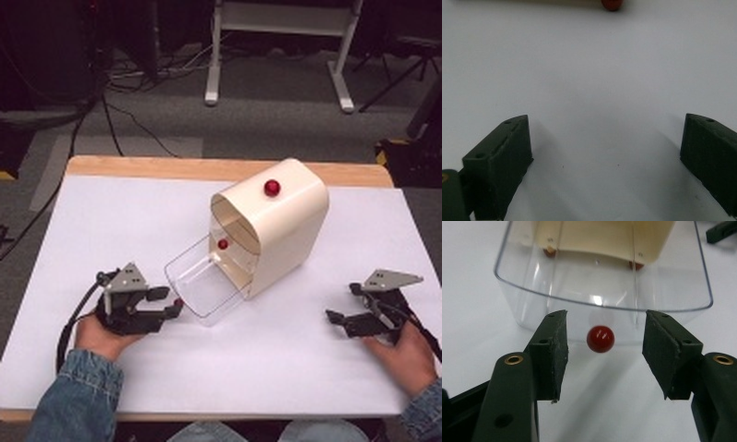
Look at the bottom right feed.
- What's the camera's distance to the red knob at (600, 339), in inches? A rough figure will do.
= 4
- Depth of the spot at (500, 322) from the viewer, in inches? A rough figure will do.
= 6
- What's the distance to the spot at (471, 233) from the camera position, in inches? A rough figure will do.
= 8
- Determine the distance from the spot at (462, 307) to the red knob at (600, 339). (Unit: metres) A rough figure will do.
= 0.12
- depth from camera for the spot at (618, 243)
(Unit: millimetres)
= 212
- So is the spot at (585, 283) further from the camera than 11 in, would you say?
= no
